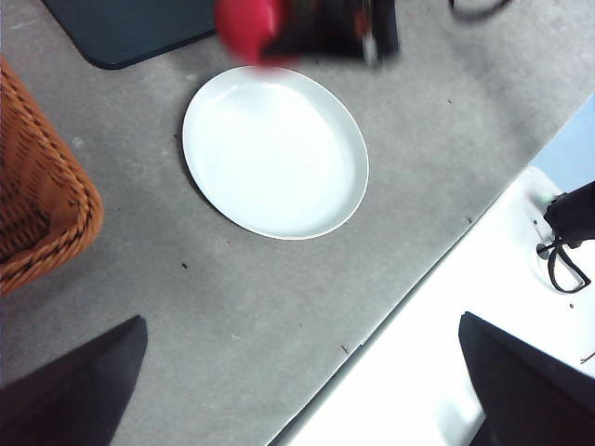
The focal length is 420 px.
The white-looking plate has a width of 191 mm.
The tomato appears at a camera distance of 285 mm.
